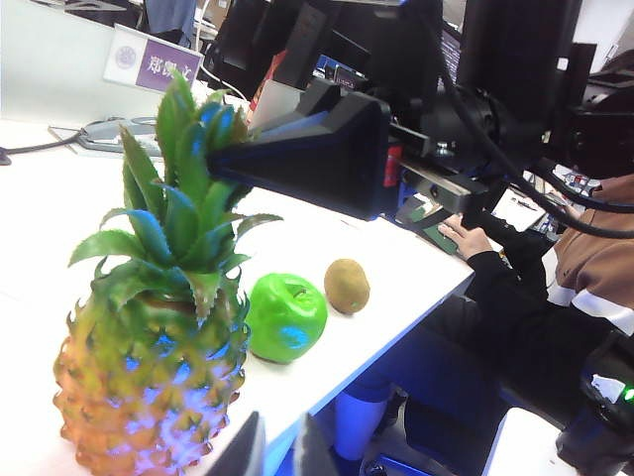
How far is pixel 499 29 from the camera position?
0.777 feet

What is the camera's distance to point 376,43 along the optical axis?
23.8cm

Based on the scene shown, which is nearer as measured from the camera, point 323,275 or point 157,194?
point 157,194

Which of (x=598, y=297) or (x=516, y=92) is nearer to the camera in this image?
(x=516, y=92)

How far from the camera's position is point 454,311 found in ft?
3.660

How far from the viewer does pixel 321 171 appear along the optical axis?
21.3 cm

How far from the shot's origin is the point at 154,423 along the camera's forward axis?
0.224 meters

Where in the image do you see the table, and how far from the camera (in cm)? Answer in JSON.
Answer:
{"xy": [41, 198], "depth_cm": 49.2}

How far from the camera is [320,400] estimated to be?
0.397m

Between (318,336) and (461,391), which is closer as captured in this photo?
(318,336)

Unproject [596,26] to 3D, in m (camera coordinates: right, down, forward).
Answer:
(2.049, -1.608, 3.398)

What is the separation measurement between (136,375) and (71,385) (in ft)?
0.115

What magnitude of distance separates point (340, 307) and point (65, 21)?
553 mm

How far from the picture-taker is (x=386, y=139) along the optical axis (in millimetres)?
209

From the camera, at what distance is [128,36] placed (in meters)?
0.713

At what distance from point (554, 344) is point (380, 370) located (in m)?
0.387

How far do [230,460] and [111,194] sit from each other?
1.836 ft

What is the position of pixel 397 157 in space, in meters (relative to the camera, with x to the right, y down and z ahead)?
(0.034, -0.039, 0.214)
